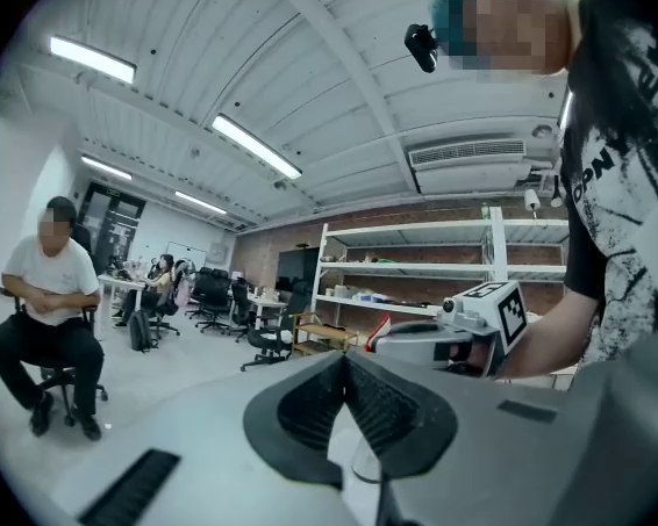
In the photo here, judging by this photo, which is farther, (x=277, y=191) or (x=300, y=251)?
(x=277, y=191)

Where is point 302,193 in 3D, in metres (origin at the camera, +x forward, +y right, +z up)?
(3.288, -0.519, 1.356)

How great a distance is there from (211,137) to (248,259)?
3465 mm

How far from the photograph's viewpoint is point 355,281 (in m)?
2.636

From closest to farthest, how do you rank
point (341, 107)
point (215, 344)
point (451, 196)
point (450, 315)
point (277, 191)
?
point (450, 315)
point (341, 107)
point (451, 196)
point (215, 344)
point (277, 191)

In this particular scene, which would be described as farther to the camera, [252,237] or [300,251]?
[252,237]

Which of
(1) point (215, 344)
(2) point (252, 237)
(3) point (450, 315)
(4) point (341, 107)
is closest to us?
(3) point (450, 315)

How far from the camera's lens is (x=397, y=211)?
249.7 cm

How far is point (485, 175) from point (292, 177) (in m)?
2.379

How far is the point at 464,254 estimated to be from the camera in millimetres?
1784

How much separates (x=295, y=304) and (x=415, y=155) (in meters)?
2.288

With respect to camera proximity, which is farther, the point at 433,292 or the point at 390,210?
the point at 390,210

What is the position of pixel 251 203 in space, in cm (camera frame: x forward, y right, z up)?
(404.7, -189.9, 144.8)

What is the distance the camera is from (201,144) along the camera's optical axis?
2051 mm

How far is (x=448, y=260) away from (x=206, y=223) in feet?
19.750

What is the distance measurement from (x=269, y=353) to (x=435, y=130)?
3310 mm

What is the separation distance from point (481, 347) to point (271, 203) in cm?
436.3

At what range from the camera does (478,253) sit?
168.1cm

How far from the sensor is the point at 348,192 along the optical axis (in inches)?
120.02

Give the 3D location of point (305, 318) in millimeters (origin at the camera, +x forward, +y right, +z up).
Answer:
(2216, -316, -725)

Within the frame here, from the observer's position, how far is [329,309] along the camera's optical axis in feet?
9.046

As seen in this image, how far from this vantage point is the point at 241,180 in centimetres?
308.7

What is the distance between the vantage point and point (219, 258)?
5.020 meters
